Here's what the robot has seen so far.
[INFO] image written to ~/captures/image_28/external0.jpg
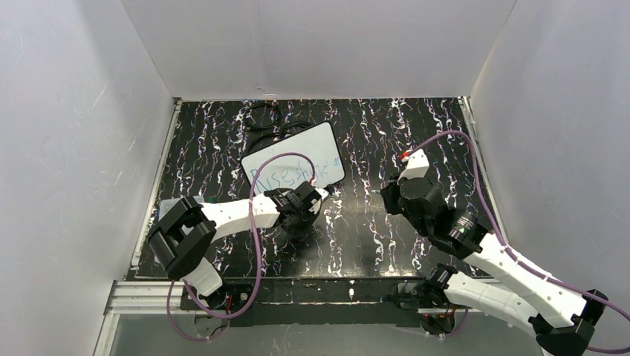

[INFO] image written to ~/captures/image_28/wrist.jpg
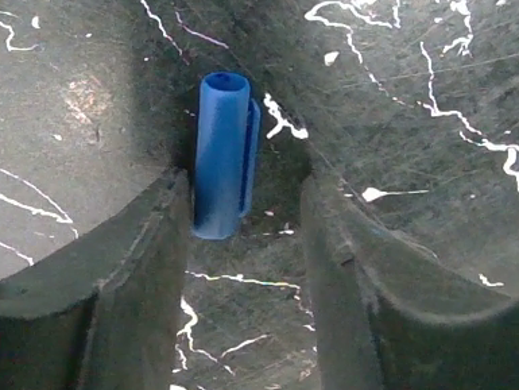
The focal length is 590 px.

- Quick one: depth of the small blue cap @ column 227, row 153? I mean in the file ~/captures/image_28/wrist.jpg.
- ~136 millimetres
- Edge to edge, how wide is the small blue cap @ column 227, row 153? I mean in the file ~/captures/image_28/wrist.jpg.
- ~15 millimetres
